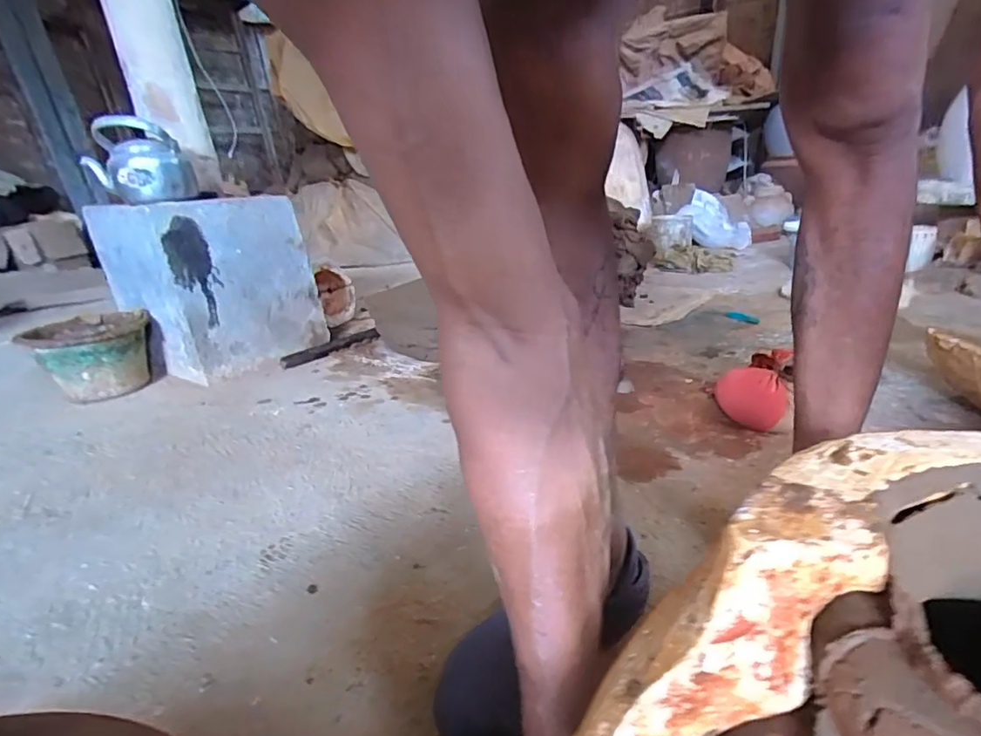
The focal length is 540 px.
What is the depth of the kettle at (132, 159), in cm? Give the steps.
Endpoints: (79, 162), (190, 163)
Actual size ≈ 24.0 cm
Apparent size = √((190 - 79)² + (163 - 162)²) = 111 px
Depth = focal length × actual size / apparent size = 540 × 24.0 / 111 = 116.8 cm
